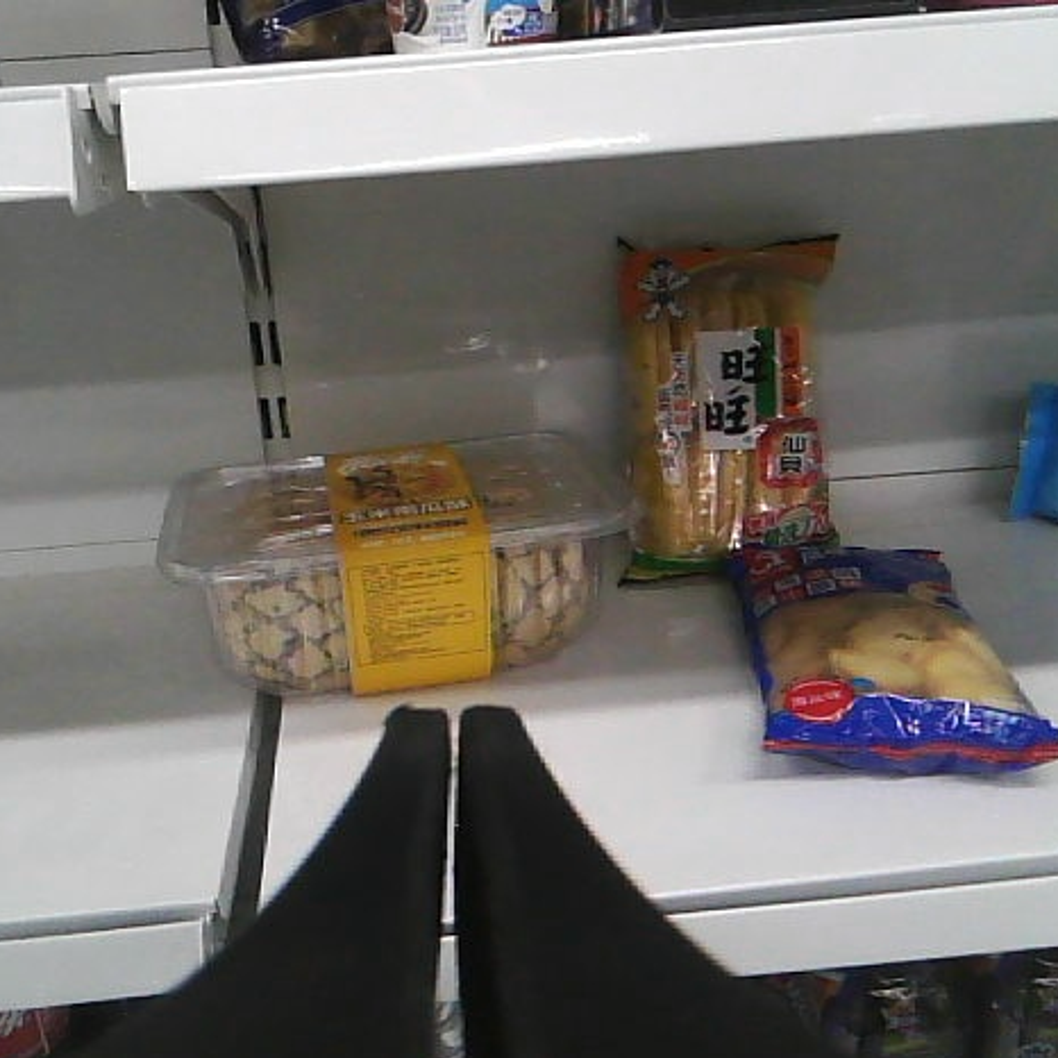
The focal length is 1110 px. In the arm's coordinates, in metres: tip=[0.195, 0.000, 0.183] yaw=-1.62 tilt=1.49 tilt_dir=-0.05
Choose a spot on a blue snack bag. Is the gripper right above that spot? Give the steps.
Blue snack bag: at (886, 679)
Going straight down, the gripper lands: below the picture
Offset right in the picture ≈ 0.172 m
Offset up in the picture ≈ 0.307 m
Picture right, in the arm's axes = (cos(yaw), sin(yaw)) = (cos(-1.62), sin(-1.62)) = (-0.049, -0.999)
Picture up, in the arm's axes = (-sin(yaw), cos(yaw)) = (0.999, -0.049)
Move = offset right · picture right + offset up · picture up = 0.172 · (-0.049, -0.999) + 0.307 · (0.999, -0.049) = (0.298, -0.187) m
Target = tip + move = (0.195, 0.000) + (0.298, -0.187) = (0.493, -0.187) m
Distance to move = √(0.298² + (-0.187)²) = 0.352 m
Lined up (within 0.02 m)? 0.352 ≥ 0.02, so no
